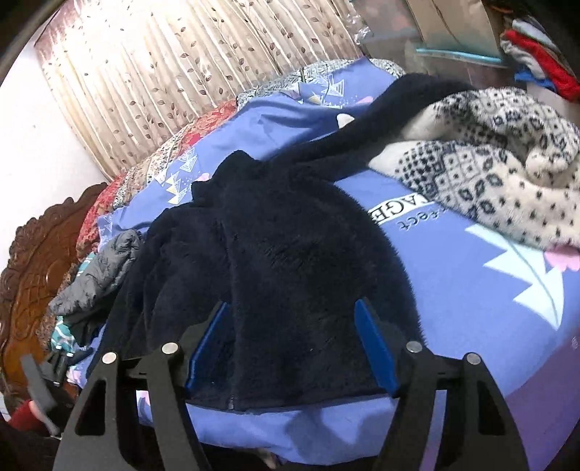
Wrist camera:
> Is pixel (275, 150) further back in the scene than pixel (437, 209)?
yes
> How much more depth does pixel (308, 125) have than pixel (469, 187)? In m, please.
~0.354 m
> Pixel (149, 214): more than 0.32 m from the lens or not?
yes
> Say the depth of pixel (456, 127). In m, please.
~0.200 m
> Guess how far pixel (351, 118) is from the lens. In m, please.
~0.454 m
